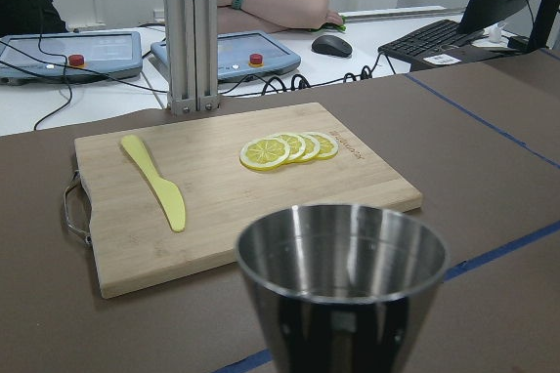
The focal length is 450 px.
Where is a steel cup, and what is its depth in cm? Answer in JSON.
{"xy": [344, 278], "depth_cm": 16.4}
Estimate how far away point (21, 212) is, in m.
0.441
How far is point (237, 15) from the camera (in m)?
1.241
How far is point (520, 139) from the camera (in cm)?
66.2
